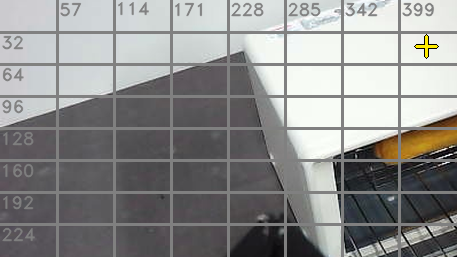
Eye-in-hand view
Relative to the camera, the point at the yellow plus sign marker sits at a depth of four hundred sixty-five millimetres.
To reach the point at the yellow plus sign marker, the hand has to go right.
